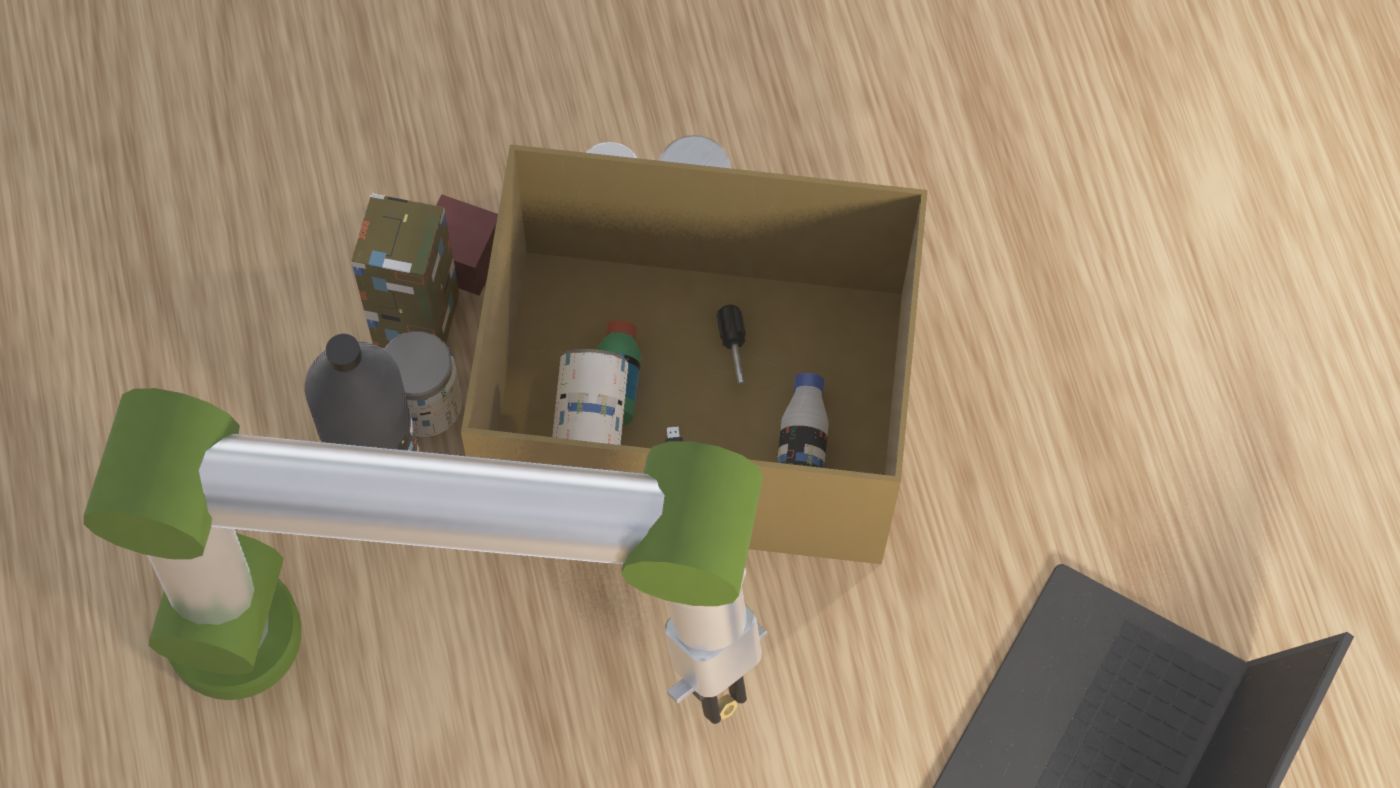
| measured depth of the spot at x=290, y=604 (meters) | 2.4 |
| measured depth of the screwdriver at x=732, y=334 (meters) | 2.5 |
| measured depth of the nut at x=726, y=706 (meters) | 2.3 |
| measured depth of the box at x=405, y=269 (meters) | 2.3 |
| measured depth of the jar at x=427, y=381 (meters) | 2.4 |
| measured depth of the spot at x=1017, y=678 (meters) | 2.4 |
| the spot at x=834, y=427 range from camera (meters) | 2.5 |
